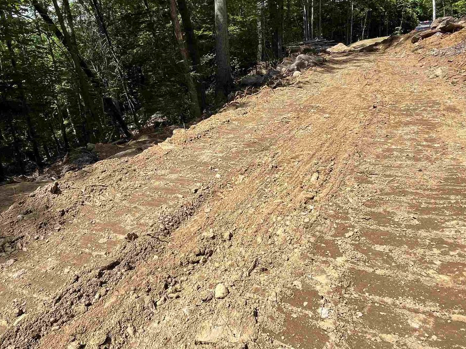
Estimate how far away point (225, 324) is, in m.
1.819
